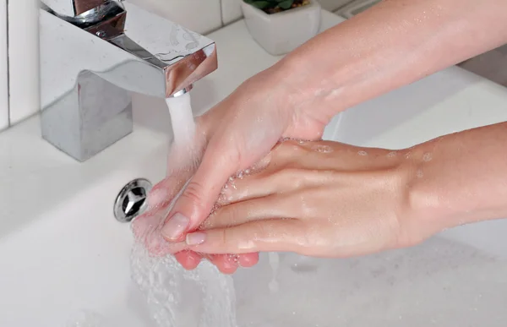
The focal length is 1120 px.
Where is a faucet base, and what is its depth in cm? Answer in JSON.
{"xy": [88, 117], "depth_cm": 69.0}
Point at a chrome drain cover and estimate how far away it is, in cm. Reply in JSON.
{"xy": [132, 200], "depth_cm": 72.4}
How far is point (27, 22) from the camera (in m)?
0.69
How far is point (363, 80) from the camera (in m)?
0.70
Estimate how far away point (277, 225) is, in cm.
63.8
